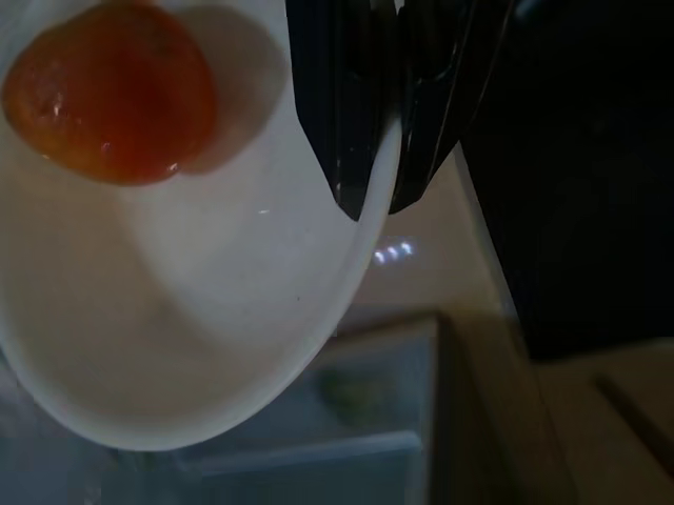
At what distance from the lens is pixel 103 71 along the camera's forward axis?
4.43 inches

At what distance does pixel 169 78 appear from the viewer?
0.12m

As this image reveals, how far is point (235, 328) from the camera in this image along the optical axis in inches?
4.98

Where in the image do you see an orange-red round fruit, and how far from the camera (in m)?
(111,91), 0.114 m

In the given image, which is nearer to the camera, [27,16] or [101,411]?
[101,411]

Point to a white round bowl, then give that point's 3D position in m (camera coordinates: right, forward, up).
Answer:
[190, 338], at (-0.046, 0.131, -0.025)

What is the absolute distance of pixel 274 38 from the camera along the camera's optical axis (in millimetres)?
124

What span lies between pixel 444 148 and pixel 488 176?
1.839 ft

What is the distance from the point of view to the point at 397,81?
6.6cm

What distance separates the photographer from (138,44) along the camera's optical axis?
0.11m

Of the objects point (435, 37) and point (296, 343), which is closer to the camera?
point (435, 37)

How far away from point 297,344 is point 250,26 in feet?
0.32

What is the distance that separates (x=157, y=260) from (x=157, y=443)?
0.07 meters

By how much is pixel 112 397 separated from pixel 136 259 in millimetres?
54

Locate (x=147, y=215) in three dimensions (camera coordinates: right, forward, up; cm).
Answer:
(-6.8, 15.0, 1.6)

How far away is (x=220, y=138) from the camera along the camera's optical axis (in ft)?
0.45

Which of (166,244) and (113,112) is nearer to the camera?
(113,112)

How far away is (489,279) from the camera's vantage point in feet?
2.13

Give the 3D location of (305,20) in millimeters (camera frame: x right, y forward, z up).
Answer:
(-4, 60, 34)
